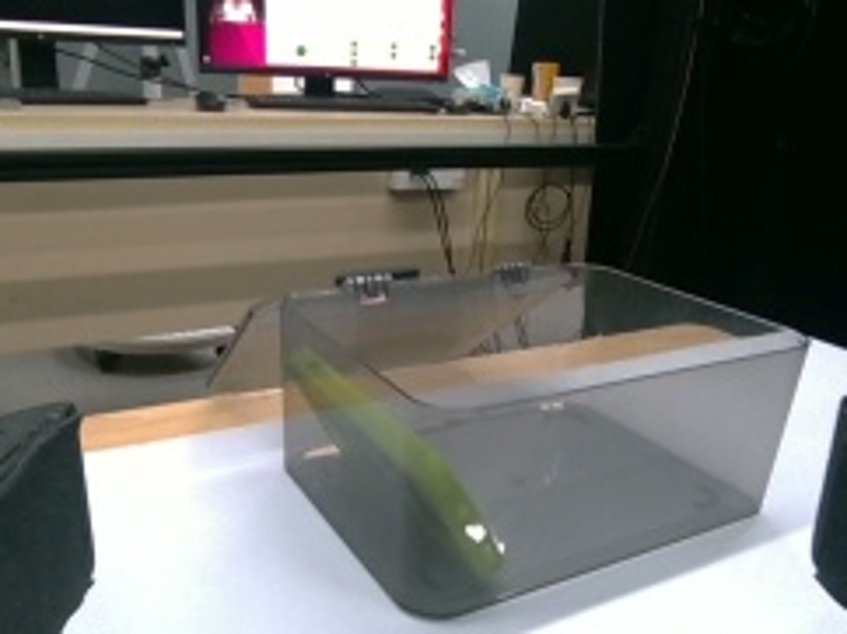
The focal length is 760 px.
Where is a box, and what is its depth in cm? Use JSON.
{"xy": [537, 408], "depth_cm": 29.6}
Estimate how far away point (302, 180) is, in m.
1.516
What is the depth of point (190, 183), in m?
1.423
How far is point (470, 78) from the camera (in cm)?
204.4
